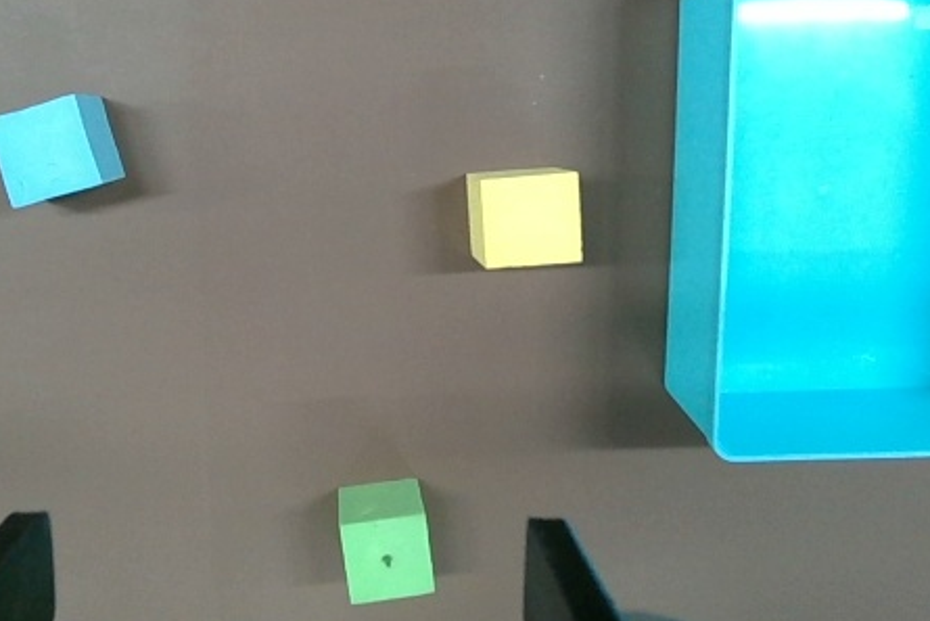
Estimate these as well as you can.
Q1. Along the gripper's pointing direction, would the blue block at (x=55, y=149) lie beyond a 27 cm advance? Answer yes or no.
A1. Yes

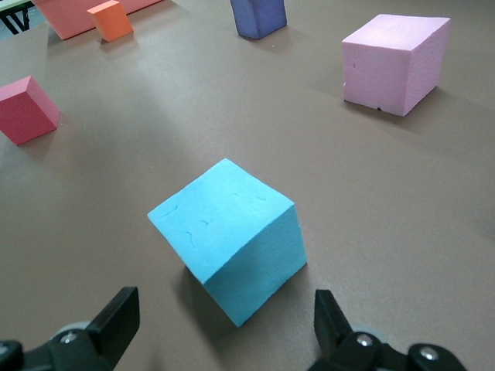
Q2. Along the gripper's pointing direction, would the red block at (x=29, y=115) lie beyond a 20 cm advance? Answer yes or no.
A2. Yes

